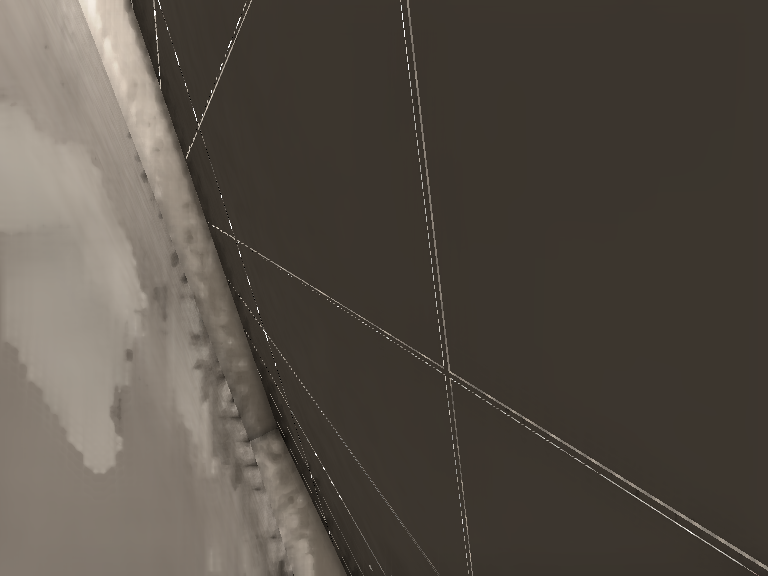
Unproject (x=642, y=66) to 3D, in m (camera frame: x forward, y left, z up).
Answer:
(0.063, -0.048, 0.041)

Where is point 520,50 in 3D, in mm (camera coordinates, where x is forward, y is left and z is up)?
(81, -32, 56)

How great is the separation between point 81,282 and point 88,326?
0.069 feet

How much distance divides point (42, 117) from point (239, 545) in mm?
293

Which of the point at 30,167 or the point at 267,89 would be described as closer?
the point at 30,167

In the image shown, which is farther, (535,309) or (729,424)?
(535,309)

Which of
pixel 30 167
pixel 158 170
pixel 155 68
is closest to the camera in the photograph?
pixel 30 167

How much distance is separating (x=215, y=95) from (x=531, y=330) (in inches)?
17.22

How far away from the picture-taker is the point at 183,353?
0.345 meters

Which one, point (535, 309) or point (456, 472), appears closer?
point (535, 309)

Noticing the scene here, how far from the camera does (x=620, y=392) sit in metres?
0.087

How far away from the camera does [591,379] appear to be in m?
0.092

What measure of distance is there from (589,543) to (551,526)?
0.051 ft

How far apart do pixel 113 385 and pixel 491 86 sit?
156mm

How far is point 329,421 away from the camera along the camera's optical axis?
1.401 feet

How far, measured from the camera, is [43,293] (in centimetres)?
9.4

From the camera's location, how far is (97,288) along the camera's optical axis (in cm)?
14.4

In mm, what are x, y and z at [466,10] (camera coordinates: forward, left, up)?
(89, -22, 73)

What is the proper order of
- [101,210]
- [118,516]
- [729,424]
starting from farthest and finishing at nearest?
[101,210]
[118,516]
[729,424]

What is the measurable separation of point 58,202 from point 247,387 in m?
1.368

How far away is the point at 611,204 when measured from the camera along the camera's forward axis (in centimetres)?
7.4

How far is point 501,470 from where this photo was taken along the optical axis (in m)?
0.142

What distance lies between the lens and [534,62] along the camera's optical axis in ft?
0.258
